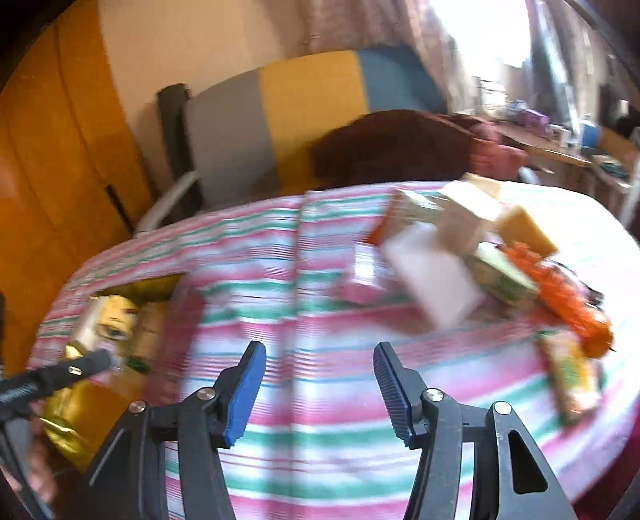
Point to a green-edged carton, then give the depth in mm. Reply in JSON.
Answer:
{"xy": [499, 275], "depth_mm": 193}

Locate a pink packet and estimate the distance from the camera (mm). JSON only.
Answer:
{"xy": [366, 272], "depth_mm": 238}

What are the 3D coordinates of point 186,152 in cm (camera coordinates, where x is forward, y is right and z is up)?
(90.1, -60.7, 58.4)

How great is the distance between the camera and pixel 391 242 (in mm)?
231

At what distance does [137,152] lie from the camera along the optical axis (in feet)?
3.276

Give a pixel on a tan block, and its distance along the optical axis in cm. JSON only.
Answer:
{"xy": [528, 229], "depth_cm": 20.0}

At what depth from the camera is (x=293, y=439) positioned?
0.167m

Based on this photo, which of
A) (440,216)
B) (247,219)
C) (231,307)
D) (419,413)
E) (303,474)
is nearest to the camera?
(419,413)

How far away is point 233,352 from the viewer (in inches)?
9.26

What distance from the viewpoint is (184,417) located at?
0.060 metres

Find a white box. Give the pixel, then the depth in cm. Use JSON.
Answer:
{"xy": [430, 275], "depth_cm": 21.5}

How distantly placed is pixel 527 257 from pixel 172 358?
14.84 inches

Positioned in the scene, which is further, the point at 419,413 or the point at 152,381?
the point at 152,381

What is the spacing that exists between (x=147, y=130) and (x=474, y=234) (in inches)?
61.23

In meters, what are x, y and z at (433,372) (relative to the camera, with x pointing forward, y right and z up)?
(0.186, 0.099, -0.080)

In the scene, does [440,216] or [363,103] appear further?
[363,103]

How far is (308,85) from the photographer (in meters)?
0.699

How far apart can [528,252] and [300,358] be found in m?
0.254

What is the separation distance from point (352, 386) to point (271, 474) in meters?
0.103

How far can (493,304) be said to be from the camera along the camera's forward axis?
0.219 meters

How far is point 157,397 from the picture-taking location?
0.572ft
